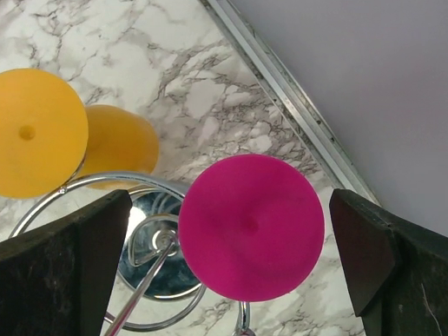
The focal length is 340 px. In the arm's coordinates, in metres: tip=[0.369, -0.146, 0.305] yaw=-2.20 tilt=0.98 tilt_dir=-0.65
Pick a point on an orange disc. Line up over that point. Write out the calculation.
Orange disc: at (27, 121)
Going straight down, the gripper lands at: (230, 194)
Error right in the image ≈ -0.116 m
Error up in the image ≈ 0.042 m
Image right, in the arm's axes = (cos(yaw), sin(yaw)) = (cos(-2.20), sin(-2.20)) = (-0.589, -0.808)
Image up, in the arm's axes = (-sin(yaw), cos(yaw)) = (0.808, -0.589)
Move = error right × image right + error up × image up = -0.116 × (-0.589, -0.808) + 0.042 × (0.808, -0.589) = (0.102, 0.069) m
New position = tip + move = (0.369, -0.146) + (0.102, 0.069) = (0.471, -0.077) m
Length of the move = √(0.102² + 0.069²) = 0.123 m
Already lined up (within 0.02 m)? 0.123 ≥ 0.02, so no
